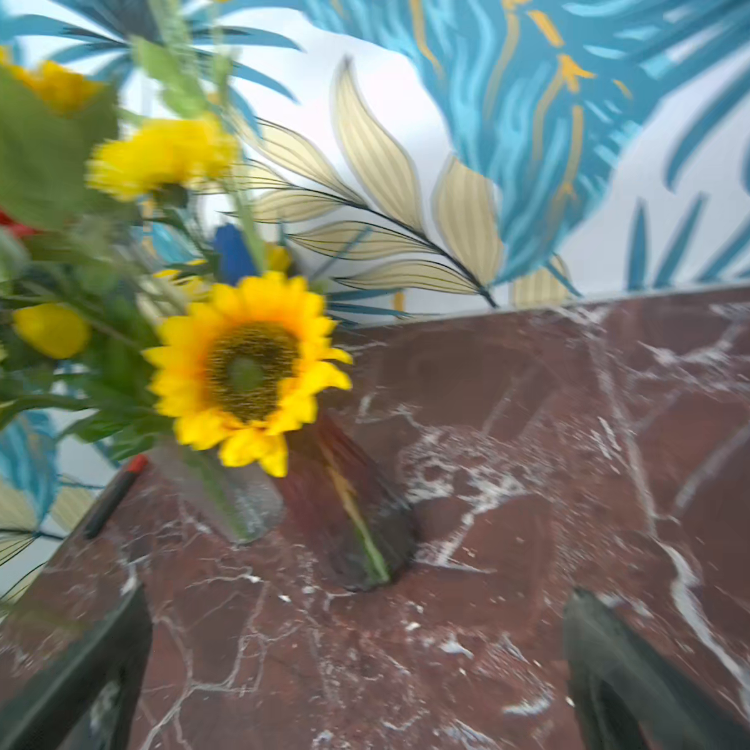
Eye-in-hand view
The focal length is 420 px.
<question>If the gripper moves 26 cm in the direction it points, is it still short of the sunflower near x=240, y=357, or not? (yes/no)</question>
<answer>No.</answer>
<question>From this vantage point, how far off is the ribbed reddish vase, in cm?</question>
<answer>35.5</answer>
<question>Check: the sunflower near x=240, y=357 lies to the left of the end effector? (yes/no)</question>
<answer>Yes.</answer>
